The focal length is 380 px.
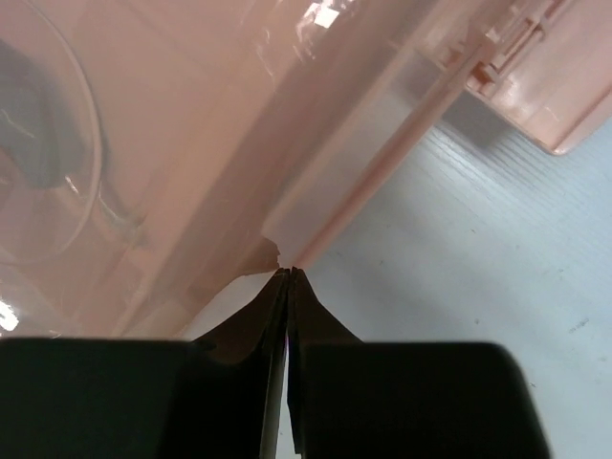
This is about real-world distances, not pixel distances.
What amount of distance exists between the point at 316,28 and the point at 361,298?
200 mm

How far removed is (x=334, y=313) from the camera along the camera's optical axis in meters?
0.306

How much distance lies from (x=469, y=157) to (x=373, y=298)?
0.410 ft

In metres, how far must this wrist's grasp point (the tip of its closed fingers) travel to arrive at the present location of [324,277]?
0.154

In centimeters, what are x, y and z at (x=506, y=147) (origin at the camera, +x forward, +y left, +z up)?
(24.5, -13.2, 5.8)

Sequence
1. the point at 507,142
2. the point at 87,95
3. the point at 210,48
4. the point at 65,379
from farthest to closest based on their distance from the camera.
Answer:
the point at 87,95 → the point at 210,48 → the point at 507,142 → the point at 65,379

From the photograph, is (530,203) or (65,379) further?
(530,203)

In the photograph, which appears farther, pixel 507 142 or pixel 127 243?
pixel 127 243

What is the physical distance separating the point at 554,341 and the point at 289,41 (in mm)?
284

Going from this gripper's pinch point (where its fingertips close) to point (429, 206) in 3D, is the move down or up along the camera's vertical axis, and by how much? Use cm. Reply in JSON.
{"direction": "up", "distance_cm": 3.7}

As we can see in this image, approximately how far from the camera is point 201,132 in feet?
0.971

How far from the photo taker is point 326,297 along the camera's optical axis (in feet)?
1.000

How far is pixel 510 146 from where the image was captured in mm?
244

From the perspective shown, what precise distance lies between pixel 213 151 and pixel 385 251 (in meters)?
0.156

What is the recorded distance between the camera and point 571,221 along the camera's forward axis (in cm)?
24.5

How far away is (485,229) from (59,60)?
1.205 feet

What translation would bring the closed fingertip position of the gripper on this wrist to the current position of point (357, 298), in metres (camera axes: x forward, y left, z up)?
(0.148, -0.047, -0.034)

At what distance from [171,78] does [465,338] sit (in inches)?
11.87

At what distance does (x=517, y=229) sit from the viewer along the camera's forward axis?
0.255 metres

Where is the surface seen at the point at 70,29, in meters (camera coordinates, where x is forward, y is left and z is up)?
(0.303, 0.193, 0.169)

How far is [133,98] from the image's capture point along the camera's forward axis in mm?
305

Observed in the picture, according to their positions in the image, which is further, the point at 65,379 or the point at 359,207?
the point at 359,207

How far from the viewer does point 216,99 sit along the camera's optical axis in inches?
11.25

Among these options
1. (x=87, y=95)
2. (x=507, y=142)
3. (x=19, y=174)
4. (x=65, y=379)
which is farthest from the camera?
(x=19, y=174)

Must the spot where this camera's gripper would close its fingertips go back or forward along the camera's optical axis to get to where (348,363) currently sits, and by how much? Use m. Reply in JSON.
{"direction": "back", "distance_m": 0.117}

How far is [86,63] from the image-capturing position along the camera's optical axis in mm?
307

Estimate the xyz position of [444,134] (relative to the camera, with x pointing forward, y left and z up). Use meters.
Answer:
(0.253, -0.094, 0.069)
